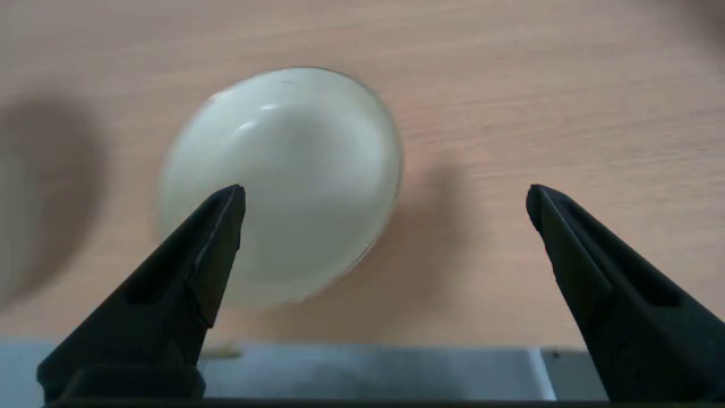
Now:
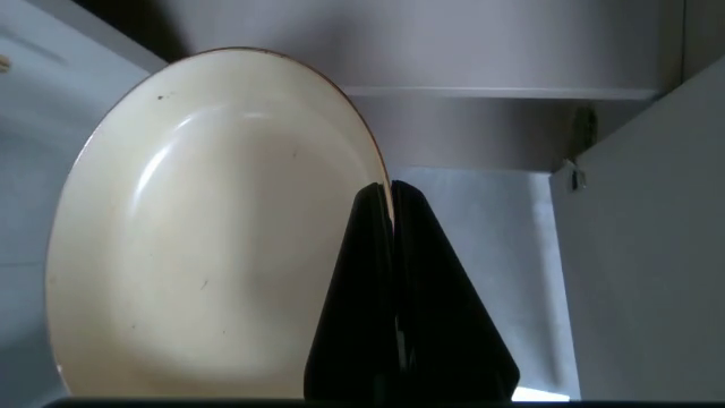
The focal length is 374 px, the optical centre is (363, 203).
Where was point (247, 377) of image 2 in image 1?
out of view
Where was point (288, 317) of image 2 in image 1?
out of view
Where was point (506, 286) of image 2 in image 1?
out of view
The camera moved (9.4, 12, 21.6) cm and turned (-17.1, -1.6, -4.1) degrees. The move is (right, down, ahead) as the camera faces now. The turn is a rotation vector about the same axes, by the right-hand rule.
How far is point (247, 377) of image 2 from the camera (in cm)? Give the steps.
In image 1: out of view, so can't triangulate
Estimated depth ≈ 16.4 cm
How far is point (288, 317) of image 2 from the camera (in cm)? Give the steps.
In image 1: out of view, so can't triangulate
Estimated depth ≈ 16.9 cm
